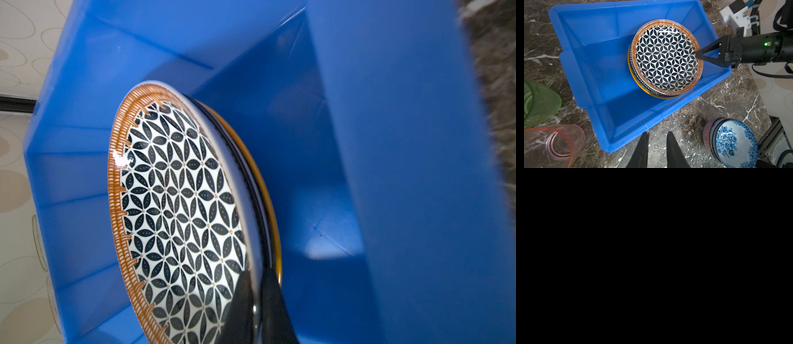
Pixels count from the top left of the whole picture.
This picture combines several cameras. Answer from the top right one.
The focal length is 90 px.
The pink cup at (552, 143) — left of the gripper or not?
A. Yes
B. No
A.
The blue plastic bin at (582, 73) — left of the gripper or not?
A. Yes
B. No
A.
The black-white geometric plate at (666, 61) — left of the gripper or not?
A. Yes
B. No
B.
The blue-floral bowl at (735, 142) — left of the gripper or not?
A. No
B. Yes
A.
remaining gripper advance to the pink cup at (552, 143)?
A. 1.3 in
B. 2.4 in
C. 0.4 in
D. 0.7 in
B.
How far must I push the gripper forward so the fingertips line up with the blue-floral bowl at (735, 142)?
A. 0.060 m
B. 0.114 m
B.
